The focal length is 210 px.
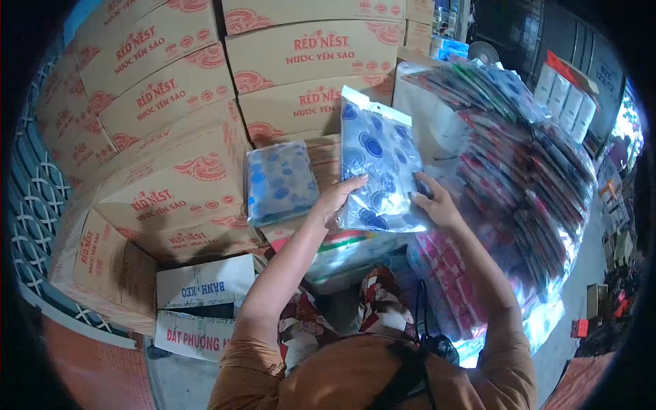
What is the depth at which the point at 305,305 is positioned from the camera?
62.1 cm

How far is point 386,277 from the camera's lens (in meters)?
0.64

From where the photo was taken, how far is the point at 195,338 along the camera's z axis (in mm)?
491

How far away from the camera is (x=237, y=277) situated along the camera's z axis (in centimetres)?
65.1

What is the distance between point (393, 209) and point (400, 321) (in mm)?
353

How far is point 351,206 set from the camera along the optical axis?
1.188ft

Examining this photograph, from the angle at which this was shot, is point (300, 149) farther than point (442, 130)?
Yes

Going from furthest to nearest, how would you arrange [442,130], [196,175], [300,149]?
[300,149] > [442,130] > [196,175]

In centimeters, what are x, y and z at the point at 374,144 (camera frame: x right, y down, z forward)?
(8.6, -11.6, 39.7)

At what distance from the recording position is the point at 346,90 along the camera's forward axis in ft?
1.38

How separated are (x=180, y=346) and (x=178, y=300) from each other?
18.9cm

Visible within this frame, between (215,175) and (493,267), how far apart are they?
2.122ft

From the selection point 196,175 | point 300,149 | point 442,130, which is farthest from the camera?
point 300,149

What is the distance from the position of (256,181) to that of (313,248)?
0.33 meters

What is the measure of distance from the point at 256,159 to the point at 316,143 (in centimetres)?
23.5

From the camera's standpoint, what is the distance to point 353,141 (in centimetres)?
38.7

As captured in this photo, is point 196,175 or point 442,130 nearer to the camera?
point 196,175

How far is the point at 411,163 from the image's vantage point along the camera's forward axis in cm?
43.3

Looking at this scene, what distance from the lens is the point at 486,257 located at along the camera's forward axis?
297 mm

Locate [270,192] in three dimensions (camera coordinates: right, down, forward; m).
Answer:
(-0.168, -0.030, 0.572)

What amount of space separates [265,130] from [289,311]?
0.65 meters

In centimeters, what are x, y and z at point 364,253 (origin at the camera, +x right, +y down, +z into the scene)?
(12.1, 18.1, 74.2)
